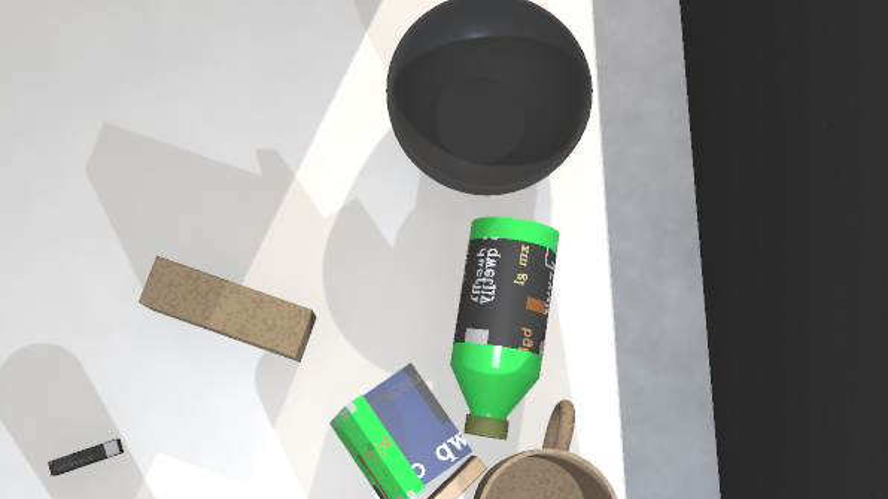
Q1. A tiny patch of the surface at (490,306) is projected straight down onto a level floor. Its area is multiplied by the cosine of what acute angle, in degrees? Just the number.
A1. 22

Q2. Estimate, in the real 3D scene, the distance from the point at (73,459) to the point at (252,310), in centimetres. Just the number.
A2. 16.8

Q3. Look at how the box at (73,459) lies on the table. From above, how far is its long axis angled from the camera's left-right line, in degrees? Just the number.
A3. 19

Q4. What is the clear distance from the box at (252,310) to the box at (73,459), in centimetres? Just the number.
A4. 9.5

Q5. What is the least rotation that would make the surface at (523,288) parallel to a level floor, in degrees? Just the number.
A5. 16

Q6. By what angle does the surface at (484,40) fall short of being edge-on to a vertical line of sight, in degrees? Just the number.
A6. 41

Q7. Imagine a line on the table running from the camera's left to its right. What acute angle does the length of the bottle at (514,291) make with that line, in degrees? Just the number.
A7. 81

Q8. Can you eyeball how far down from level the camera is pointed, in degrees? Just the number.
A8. 78

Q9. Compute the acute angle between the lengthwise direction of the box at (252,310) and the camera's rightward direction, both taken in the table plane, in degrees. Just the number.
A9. 19

